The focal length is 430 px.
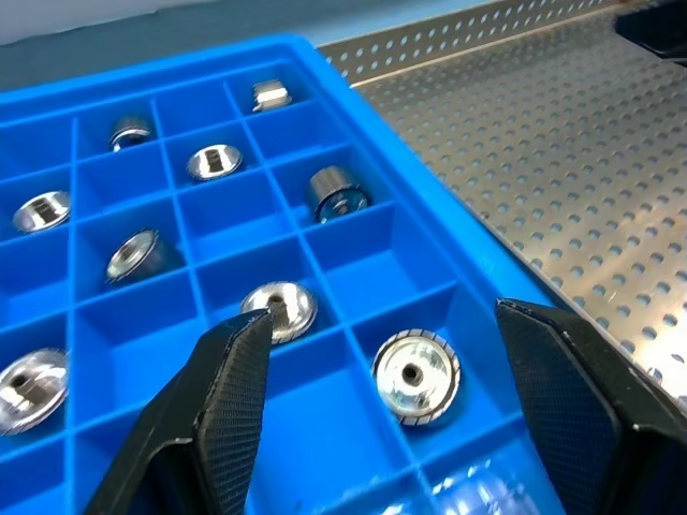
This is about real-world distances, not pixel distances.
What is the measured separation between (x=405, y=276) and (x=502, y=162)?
0.474 feet

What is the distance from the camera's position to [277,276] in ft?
0.689

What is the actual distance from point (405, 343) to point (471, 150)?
20.3cm

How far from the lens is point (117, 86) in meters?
0.272

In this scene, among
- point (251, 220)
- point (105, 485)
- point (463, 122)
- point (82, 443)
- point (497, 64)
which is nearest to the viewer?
point (105, 485)

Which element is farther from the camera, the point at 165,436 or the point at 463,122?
the point at 463,122

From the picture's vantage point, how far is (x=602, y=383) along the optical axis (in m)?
0.065

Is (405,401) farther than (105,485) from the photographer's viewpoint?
Yes

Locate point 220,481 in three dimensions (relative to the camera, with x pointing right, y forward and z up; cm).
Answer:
(-1.9, 6.7, -3.5)

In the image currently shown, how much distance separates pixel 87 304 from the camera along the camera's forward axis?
0.580 feet

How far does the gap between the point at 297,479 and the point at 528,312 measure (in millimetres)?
116

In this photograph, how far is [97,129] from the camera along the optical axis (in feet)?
0.904

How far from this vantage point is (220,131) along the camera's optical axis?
262mm

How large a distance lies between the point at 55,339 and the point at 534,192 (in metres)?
0.285

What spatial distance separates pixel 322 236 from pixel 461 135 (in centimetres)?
18.6

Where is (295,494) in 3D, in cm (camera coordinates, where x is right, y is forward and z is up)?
(-1.8, 15.6, -8.7)

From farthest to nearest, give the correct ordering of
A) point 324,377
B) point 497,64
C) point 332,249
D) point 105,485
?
1. point 497,64
2. point 332,249
3. point 324,377
4. point 105,485

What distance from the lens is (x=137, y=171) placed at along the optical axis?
0.255m

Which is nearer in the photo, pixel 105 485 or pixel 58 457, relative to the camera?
pixel 105 485

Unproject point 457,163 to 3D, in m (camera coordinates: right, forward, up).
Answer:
(0.083, 0.307, 0.070)

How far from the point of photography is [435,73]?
0.409 meters

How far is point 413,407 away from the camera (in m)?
0.158
